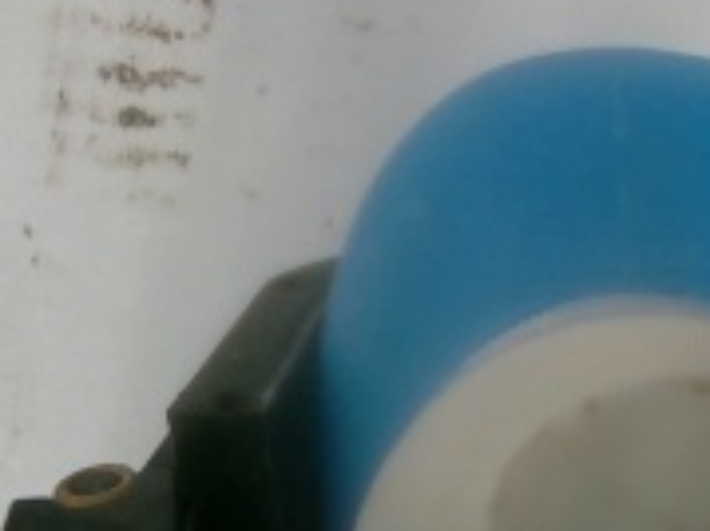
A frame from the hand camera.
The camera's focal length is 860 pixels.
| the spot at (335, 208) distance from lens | 23.7 cm |
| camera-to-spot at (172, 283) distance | 24.9 cm |
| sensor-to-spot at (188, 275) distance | 24.8 cm |
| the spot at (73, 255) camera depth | 25.5 cm |
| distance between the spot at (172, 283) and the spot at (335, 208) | 5.0 cm |
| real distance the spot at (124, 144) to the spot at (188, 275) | 3.9 cm |
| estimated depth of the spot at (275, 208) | 24.1 cm |
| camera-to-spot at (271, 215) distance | 24.1 cm |
